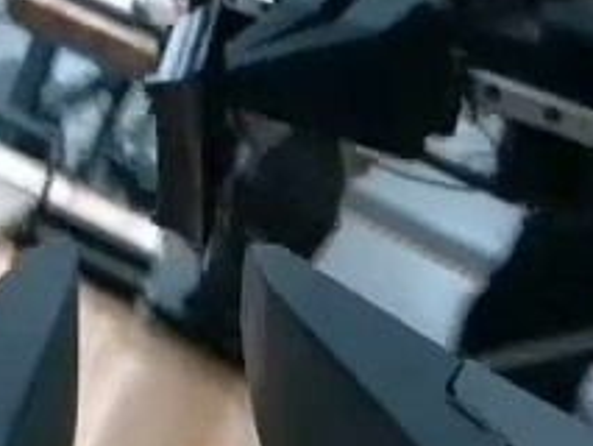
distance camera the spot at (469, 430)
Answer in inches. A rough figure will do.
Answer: ~3 in
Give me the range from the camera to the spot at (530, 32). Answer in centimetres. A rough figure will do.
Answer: ~31 cm
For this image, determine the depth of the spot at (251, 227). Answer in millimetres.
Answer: ~697 mm
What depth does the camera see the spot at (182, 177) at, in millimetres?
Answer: ~244 mm
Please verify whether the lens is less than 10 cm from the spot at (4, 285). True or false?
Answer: True
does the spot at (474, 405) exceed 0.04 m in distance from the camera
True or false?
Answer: True
